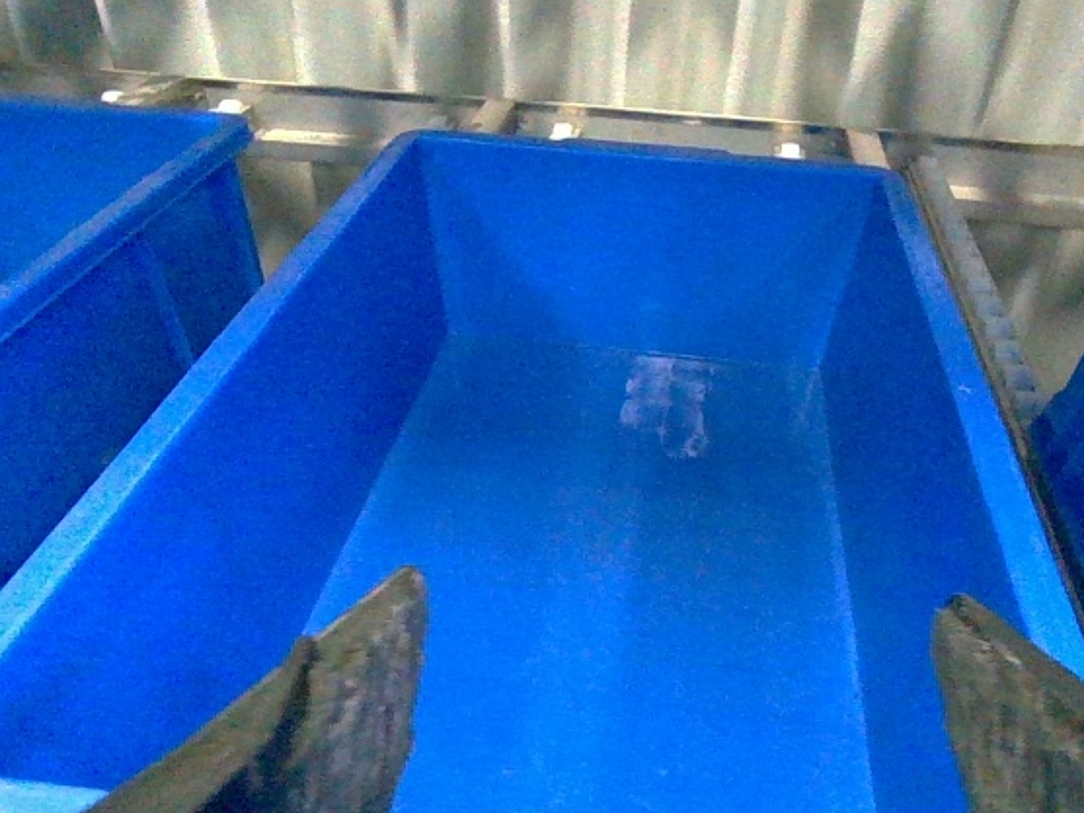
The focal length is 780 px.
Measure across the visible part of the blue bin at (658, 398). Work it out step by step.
True size ≈ 35.4 cm
Edge pixels: (75, 509), (1034, 509)
Apparent size = 1034 - 75 = 959 px
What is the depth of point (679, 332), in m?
0.650
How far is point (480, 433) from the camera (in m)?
0.574
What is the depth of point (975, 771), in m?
0.090
